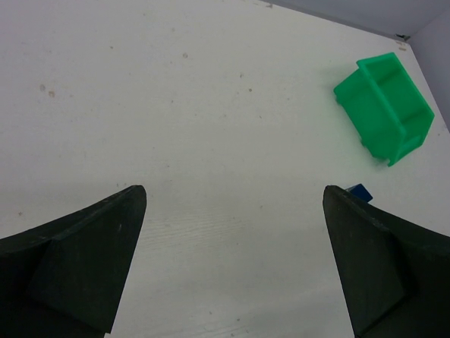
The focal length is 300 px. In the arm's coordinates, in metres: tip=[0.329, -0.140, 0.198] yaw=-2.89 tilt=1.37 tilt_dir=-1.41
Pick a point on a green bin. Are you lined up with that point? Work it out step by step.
Green bin: at (390, 114)
Spot straight below the gripper: (157, 266)
Offset right in the image: about 0.325 m
Offset up in the image: about 0.245 m
Image right, in the arm's axes = (cos(yaw), sin(yaw)) = (cos(-2.89), sin(-2.89)) = (-0.969, -0.249)
Image up, in the arm's axes = (-sin(yaw), cos(yaw)) = (0.249, -0.969)
Move = offset right * image right + offset up * image up = 0.325 * (-0.969, -0.249) + 0.245 * (0.249, -0.969) = (-0.254, -0.318) m
Goal = tip + move = (0.329, -0.140) + (-0.254, -0.318) = (0.075, -0.458) m
Length of the move = sqrt((-0.254)^2 + (-0.318)^2) = 0.407 m
Lined up (within 0.02 m)? 0.407 >= 0.02, so no
